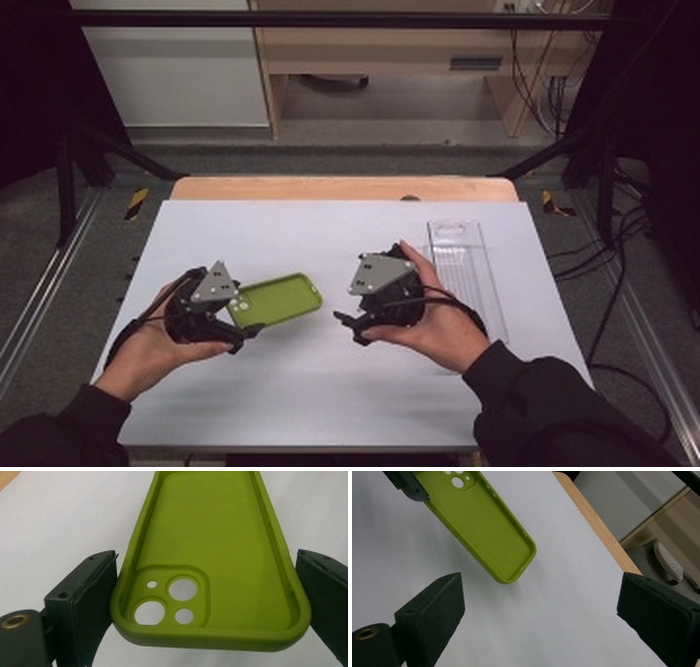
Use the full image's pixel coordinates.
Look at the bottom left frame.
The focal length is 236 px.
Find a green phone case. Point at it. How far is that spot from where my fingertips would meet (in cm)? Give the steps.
Where the fingertips would meet: at (200, 565), depth: about 11.4 cm
Green phone case: at (210, 556), depth: about 10.5 cm
Ahead = object depth - fingertip depth = 10.5 - 11.4 = -0.9 cm
Right of the fingertips: about 0.4 cm
Down from the fingertips: about -0.5 cm
Distance = sqrt(ahead^2 + right^2 + down^2) = sqrt((-0.9)^2 + 0.4^2 + (-0.5)^2) = 1.1 cm
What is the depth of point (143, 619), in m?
0.205
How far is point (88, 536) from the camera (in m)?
0.257
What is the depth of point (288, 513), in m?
0.221
